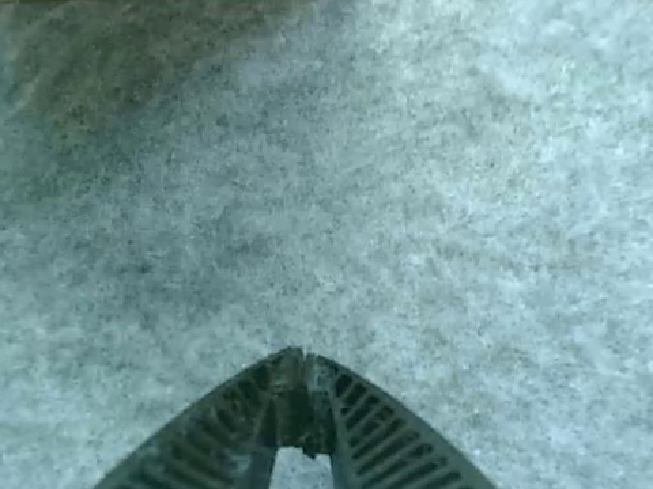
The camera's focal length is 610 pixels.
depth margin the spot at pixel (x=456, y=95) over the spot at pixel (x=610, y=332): 2.4 cm
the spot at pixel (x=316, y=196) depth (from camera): 16.3 cm
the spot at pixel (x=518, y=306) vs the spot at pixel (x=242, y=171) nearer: the spot at pixel (x=518, y=306)
